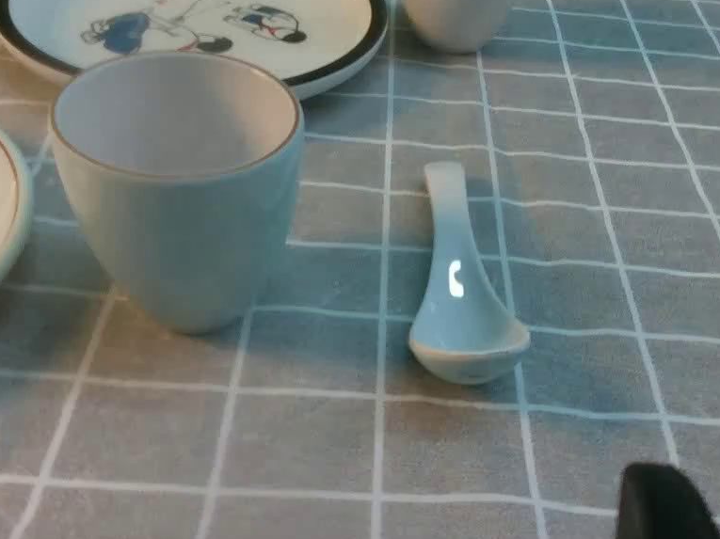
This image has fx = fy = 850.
farther one between the spoon at (458, 295) and the cup at (175, 182) = The spoon
the cup at (175, 182) width estimate = 2.6 in
